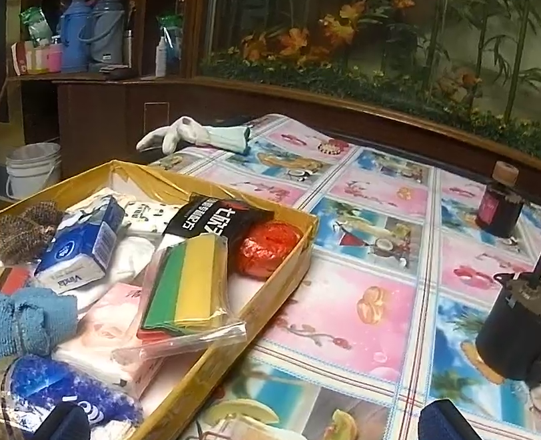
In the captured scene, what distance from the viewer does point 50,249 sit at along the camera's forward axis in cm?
27.9

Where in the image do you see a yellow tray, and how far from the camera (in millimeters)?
[281, 291], 280 millimeters

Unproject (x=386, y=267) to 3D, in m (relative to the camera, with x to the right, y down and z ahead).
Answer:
(0.109, 0.043, 0.373)

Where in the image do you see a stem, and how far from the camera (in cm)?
[540,267], 25.2 cm

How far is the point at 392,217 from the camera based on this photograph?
48.7 cm

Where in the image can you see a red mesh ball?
[271,248]

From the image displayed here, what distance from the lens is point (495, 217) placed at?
0.488 meters

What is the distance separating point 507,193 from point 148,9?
161.5 cm

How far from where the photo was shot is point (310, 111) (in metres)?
1.467

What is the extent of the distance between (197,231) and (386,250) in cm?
20.7

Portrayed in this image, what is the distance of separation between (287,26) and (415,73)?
50.2 cm

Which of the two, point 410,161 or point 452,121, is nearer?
point 410,161

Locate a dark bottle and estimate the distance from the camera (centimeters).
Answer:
[501,205], 47.8 centimeters

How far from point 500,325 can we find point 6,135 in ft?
8.152

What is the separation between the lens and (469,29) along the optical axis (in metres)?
1.234

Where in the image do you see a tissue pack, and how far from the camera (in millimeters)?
(81, 251), 253 millimeters

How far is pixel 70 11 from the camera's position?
153.8 centimetres

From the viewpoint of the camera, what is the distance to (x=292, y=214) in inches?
14.00

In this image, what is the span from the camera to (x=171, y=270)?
0.755ft

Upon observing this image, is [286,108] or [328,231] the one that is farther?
[286,108]

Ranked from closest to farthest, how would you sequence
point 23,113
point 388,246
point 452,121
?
point 388,246
point 452,121
point 23,113

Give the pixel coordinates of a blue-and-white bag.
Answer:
[61, 398]

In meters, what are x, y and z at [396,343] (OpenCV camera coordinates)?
(0.092, 0.086, 0.277)
